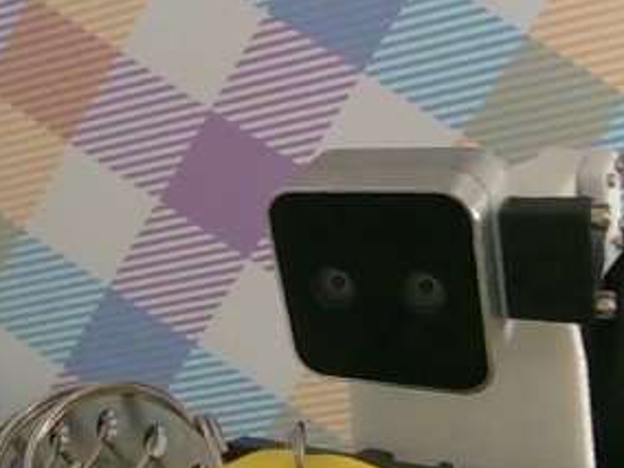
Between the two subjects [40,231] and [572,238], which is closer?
[572,238]

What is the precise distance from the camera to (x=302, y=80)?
2.177ft

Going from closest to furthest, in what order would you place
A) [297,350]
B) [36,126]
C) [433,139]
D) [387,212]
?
[387,212]
[297,350]
[433,139]
[36,126]

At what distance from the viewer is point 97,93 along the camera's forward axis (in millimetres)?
691

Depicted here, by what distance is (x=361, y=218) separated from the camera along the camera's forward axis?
15.7 centimetres

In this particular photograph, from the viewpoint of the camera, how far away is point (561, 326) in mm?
168

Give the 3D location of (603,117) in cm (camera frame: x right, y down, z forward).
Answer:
(21.5, -8.7, 63.7)

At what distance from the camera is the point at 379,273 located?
16.0cm

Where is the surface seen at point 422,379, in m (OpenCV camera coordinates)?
(0.021, 0.027, 0.166)

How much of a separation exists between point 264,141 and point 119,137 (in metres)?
0.12

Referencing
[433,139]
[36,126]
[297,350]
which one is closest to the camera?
[297,350]

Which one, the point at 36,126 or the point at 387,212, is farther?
the point at 36,126

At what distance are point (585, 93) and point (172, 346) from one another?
1.268 feet

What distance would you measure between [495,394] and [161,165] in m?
0.55

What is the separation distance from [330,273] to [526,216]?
38 millimetres

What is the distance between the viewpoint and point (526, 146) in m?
0.65

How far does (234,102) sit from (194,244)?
12.2cm

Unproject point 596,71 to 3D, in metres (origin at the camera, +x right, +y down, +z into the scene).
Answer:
(0.209, -0.120, 0.629)

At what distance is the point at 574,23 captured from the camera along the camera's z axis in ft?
2.05

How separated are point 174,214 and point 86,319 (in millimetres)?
123

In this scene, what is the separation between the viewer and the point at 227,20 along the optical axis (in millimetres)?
662

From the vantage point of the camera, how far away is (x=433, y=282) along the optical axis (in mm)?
157
